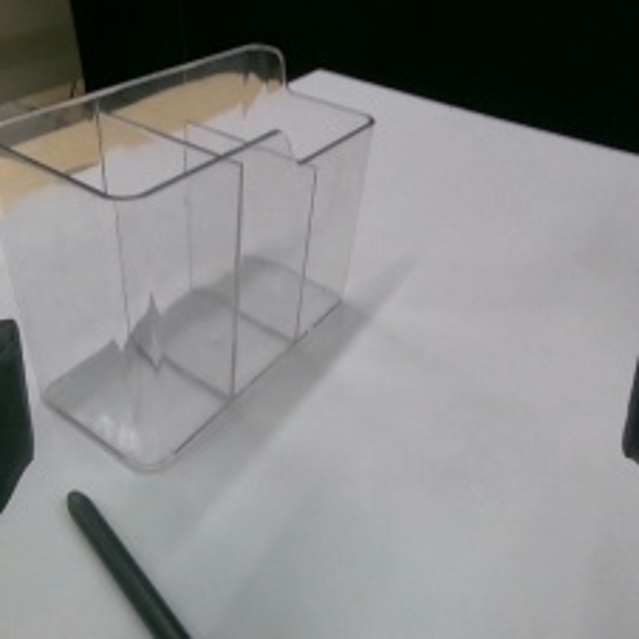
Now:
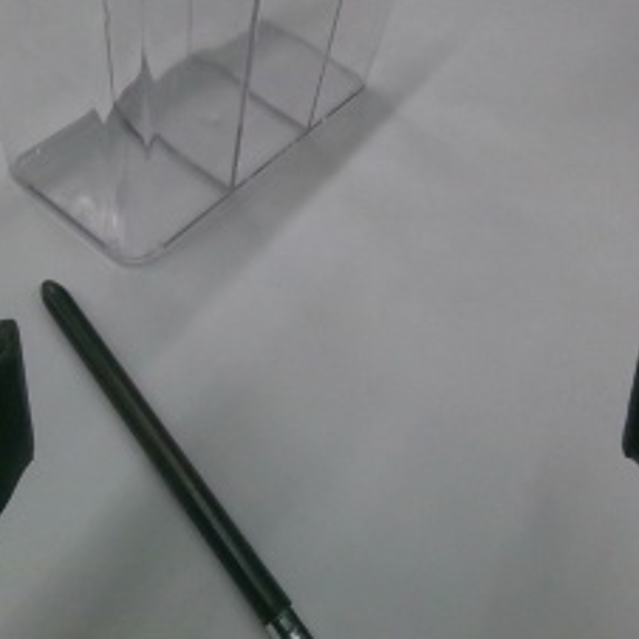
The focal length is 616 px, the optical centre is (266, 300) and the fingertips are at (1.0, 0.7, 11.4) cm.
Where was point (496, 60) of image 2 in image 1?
[452, 268]
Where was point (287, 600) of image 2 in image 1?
out of view
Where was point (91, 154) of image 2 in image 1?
[110, 377]
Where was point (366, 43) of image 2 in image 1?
[337, 265]
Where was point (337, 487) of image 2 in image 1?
out of view
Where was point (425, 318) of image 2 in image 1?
[416, 496]
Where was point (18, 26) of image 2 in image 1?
[54, 282]
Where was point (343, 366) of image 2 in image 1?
[345, 548]
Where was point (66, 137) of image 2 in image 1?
[89, 365]
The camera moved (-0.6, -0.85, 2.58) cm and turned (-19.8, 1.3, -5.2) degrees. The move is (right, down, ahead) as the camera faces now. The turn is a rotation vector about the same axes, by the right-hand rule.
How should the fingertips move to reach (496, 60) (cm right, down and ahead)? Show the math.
Same point in image 1: (452, 268)
Lens distortion: small
With the camera's turn undone = (452, 268) rotated by (19.8, -1.3, 5.2) degrees = (463, 61)
Parallax in x = 463 - 496 = -33 px
Pixels from centre = 463 - 266 = 197 px
Depth = (focal length · move right - pixels from centre · move ahead) / parallax = (616 · (-0.6) - 197 · 2.58) / (-33) = (-369.6 - 508.26) / (-33) = -877.86 / (-33) = 26.6 cm
Right of the camera = (x - centre x) · depth / focal length = (496 - 266) · 26.6 / 616 = 9.9 cm
Down from the camera = (y - centre y) · depth / focal length = (60 - 300) · 26.6 / 616 = -10.4 cm
Offset = (right, down, depth) - fingertips = (9.9, -10.4, 26.6) - (1.0, 0.7, 11.4) = (8.9, -11.1, 15.2) cm
Would closing now pinch that exact spot? no
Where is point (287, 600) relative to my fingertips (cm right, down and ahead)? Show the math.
Same point in image 1: out of view, so can't triangulate
Estimated depth ≈ 13.3 cm
Right of the camera = (x - centre x) · depth / focal length = (287 - 266) · 13.3 / 616 = 0.5 cm
Down from the camera = (y - centre y) · depth / focal length = (600 - 300) · 13.3 / 616 = 6.5 cm
Offset = (right, down, depth) - fingertips = (0.5, 6.5, 13.3) - (1.0, 0.7, 11.4) = (-0.5, 5.8, 1.9) cm
Would closing now pinch that exact spot? no
